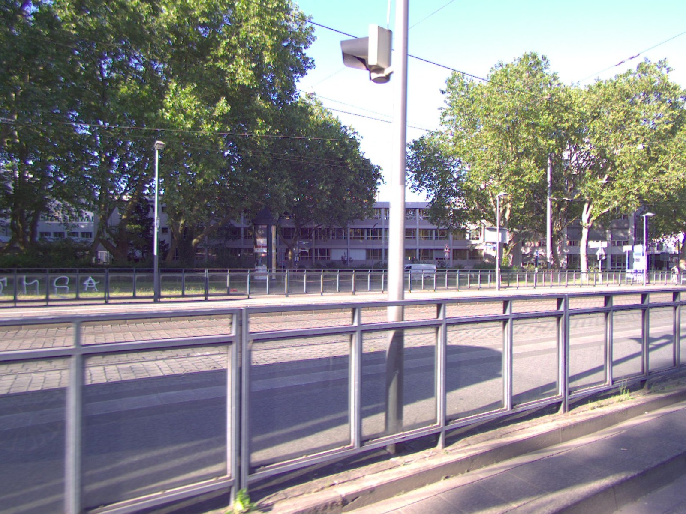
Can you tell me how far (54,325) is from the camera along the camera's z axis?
876cm

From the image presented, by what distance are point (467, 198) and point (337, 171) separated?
1678 centimetres

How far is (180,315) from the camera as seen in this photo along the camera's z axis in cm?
1030

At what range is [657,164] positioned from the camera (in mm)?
38317

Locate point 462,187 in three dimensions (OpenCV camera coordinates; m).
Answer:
(12.19, -6.88, 43.95)

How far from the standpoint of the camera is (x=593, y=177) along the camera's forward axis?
135 feet

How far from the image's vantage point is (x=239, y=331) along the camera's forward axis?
349 inches

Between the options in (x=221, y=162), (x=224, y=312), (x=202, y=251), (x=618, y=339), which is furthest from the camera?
(x=202, y=251)

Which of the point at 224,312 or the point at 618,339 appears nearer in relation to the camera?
the point at 618,339

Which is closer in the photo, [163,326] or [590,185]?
[163,326]

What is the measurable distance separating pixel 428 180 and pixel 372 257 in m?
23.0

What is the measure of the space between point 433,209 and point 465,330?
36.8 m

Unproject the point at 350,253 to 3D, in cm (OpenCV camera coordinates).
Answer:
(122, -50, 6671)

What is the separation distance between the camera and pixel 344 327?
946 cm

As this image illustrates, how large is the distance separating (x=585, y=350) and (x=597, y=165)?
52.2 m

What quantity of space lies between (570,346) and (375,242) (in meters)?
61.0

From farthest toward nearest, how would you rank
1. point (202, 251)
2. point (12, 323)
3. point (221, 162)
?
point (202, 251) > point (221, 162) > point (12, 323)

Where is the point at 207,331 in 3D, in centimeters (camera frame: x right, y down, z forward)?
(-284, 150, 870)

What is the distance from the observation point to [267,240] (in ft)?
90.2

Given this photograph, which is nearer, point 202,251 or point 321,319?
point 321,319

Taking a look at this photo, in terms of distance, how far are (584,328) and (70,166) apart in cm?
2763

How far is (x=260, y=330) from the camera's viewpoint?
8.70m

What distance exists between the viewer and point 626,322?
28.2 ft
